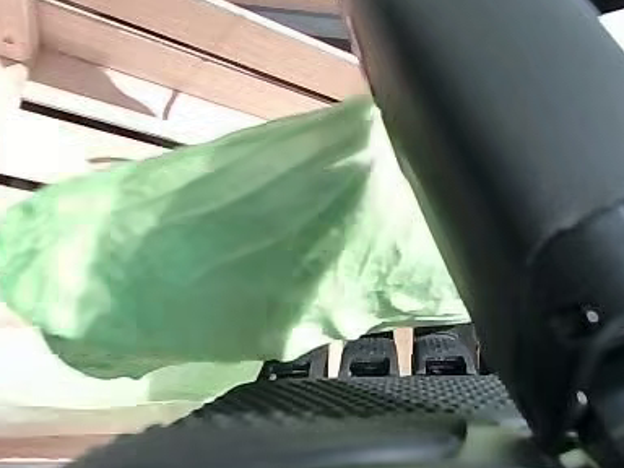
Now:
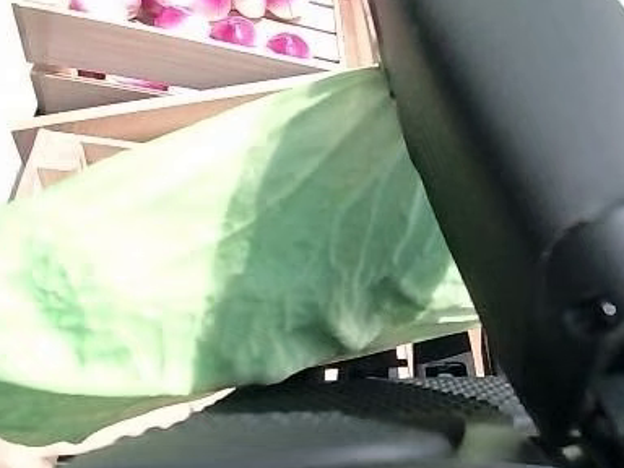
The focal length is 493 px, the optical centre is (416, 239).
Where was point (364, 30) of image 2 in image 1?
out of view
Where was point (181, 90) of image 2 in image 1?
out of view
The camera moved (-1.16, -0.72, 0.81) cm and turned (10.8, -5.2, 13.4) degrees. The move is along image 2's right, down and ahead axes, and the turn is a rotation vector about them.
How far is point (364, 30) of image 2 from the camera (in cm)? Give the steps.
Same point in image 1: out of view, so can't triangulate
Estimated depth ≈ 76.5 cm
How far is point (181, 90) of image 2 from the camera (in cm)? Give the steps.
Same point in image 1: out of view, so can't triangulate
Estimated depth ≈ 51.3 cm
